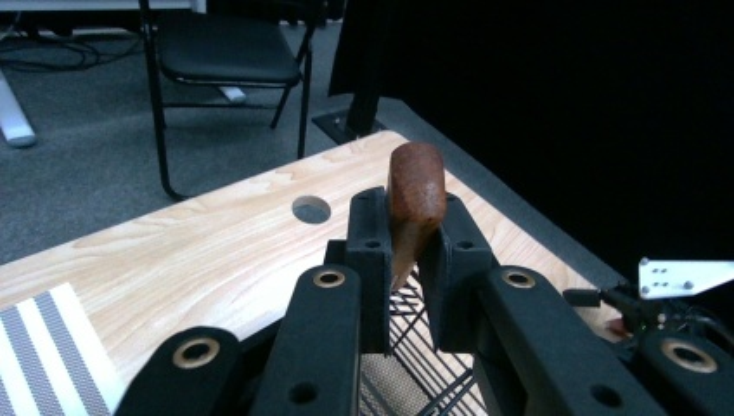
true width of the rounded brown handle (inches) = 0.5
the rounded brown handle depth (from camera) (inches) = 3.3
